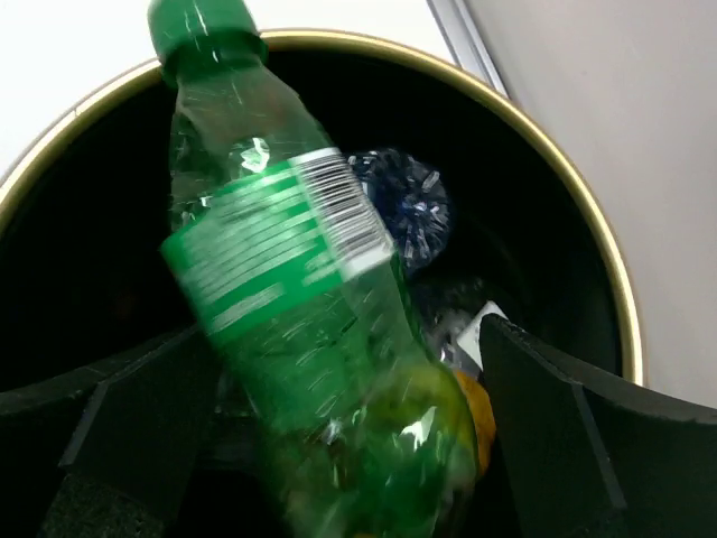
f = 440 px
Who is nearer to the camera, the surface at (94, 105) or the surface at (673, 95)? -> the surface at (94, 105)
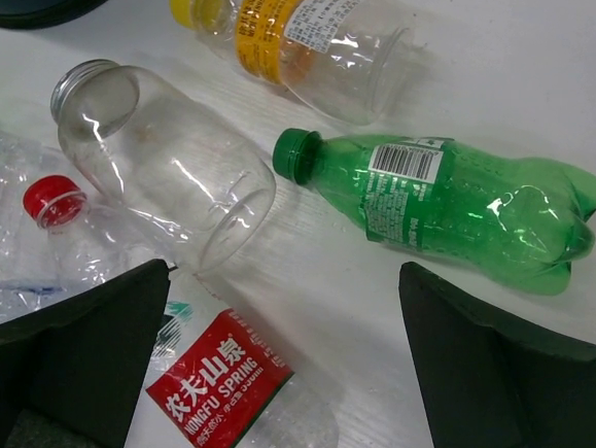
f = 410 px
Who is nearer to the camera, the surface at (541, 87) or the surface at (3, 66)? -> the surface at (541, 87)
